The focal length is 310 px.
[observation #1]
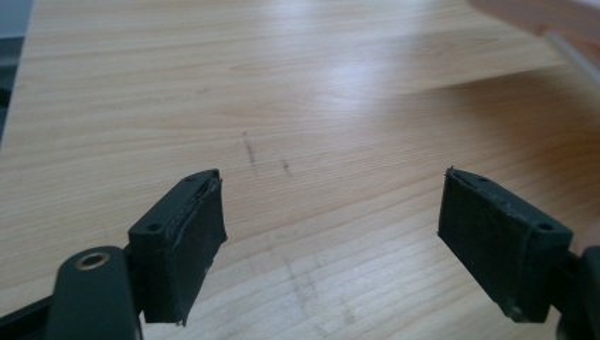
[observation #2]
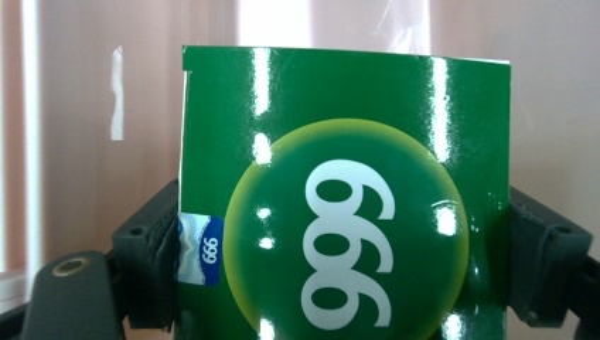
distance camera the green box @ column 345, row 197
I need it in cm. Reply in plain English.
Approximately 7.0 centimetres.

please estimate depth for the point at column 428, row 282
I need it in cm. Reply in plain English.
Depth: 7.1 centimetres.

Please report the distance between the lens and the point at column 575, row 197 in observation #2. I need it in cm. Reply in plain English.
21.5 centimetres.

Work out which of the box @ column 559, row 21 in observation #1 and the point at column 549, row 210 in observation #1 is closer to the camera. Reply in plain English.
The box @ column 559, row 21 in observation #1, I think.

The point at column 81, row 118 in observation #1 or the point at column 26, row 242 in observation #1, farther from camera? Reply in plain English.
It would be the point at column 81, row 118 in observation #1.

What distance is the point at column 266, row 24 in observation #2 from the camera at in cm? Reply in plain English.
It's about 20.3 centimetres away.

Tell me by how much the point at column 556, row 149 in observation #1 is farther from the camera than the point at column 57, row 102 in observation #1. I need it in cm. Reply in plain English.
It's 3.5 centimetres deeper.

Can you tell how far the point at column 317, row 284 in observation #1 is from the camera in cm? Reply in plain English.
Approximately 16.5 centimetres.

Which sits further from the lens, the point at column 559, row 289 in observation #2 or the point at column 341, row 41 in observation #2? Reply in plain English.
the point at column 341, row 41 in observation #2

